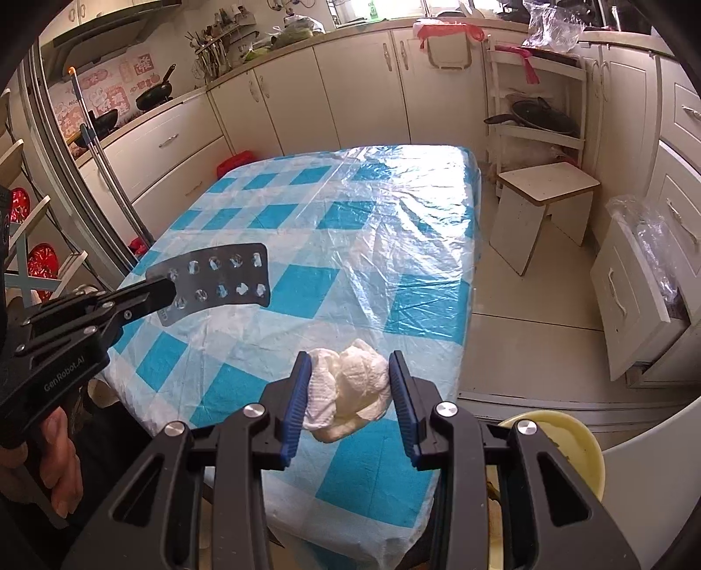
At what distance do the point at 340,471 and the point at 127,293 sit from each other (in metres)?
0.151

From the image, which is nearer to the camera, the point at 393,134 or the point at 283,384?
the point at 283,384

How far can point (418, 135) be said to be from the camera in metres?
1.058

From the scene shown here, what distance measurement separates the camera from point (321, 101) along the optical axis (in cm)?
105.8

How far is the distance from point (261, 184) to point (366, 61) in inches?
37.01

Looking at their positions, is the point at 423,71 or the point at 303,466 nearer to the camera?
the point at 303,466

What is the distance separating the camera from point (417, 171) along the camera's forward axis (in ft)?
1.073

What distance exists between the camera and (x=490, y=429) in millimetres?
70

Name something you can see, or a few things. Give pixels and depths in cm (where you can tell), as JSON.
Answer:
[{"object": "white stool", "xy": [543, 197], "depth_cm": 50.7}, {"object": "pack", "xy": [219, 280], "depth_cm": 15.0}, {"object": "plastic bag", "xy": [648, 258]}, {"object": "crumpled white tissue", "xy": [350, 390], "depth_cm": 10.8}, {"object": "yellow bin", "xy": [569, 447]}]

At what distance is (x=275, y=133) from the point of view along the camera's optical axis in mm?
1271

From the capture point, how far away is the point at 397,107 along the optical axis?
3.224 ft

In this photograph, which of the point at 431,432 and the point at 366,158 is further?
the point at 366,158

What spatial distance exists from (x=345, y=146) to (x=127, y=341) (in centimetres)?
130.2

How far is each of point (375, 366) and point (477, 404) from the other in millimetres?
507

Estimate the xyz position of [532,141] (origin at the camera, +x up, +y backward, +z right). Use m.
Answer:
(0.545, -0.691, 0.650)

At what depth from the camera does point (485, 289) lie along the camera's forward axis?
0.686 meters

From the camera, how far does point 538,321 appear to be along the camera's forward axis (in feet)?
1.896

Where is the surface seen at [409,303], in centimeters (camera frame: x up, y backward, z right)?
(-0.7, -18.9, 4.2)
